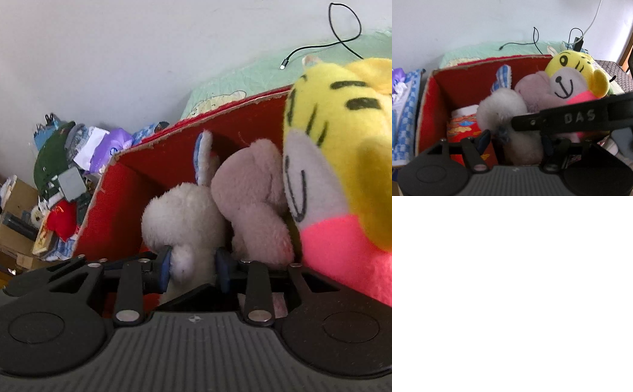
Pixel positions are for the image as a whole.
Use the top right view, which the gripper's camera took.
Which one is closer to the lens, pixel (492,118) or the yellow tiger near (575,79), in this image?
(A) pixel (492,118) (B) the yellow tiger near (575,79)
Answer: A
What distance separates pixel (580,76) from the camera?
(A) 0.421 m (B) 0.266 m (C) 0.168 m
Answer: C
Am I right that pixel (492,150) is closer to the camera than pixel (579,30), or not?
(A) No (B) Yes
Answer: B
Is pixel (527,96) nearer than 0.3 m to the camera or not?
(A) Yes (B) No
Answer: A
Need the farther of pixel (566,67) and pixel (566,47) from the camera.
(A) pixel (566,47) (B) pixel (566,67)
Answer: A
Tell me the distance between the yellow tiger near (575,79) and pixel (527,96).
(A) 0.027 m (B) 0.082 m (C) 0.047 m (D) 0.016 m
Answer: B
